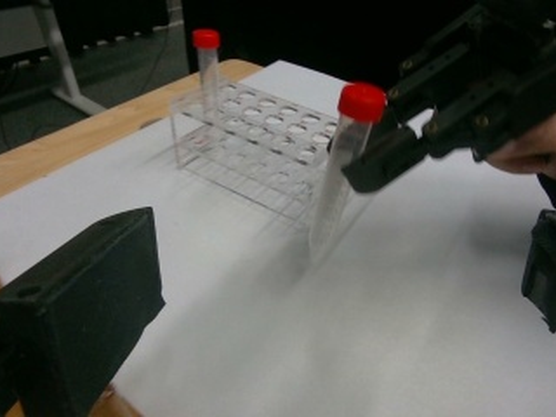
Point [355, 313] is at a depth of 273 millimetres.
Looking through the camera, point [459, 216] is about 355 millimetres away.
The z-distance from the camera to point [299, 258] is 311 millimetres.
